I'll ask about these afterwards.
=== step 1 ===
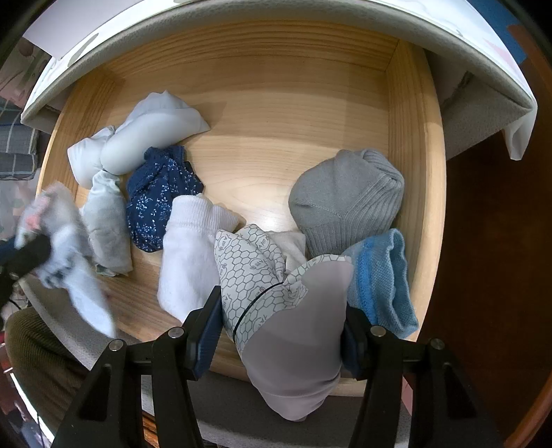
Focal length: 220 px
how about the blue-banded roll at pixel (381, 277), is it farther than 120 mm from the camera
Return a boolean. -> false
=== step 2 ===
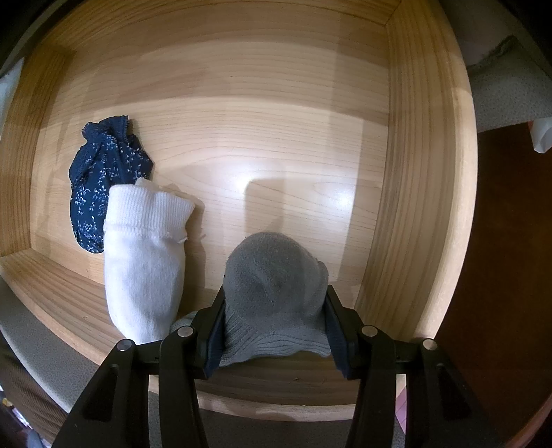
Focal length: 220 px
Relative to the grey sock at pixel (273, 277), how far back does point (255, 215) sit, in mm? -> ~40 mm
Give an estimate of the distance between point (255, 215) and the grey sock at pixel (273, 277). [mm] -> ~51 mm
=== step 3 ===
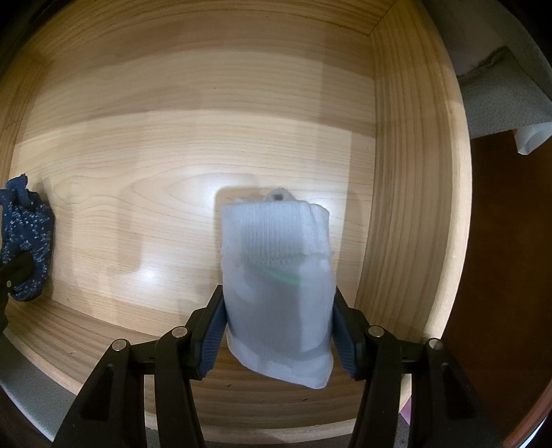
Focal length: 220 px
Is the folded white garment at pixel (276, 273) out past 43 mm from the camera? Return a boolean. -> true
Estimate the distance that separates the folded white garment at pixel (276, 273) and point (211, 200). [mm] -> ~63 mm
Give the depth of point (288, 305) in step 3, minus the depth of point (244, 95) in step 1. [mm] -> -110 mm
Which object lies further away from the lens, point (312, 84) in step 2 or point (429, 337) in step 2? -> point (312, 84) in step 2
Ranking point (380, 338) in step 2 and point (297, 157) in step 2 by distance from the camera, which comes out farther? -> point (297, 157) in step 2
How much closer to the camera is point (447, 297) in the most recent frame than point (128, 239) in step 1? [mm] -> 116 mm
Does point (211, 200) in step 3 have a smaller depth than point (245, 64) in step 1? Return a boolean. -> true
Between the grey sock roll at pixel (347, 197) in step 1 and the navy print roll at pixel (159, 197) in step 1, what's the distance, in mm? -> ~137 mm
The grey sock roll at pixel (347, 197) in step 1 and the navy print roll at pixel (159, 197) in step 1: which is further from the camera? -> the navy print roll
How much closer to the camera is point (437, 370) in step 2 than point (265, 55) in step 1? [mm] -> 140 mm
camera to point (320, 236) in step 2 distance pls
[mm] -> ~138 mm
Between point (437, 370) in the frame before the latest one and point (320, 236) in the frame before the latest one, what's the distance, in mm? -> ~105 mm
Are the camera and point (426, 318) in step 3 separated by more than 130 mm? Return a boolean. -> false
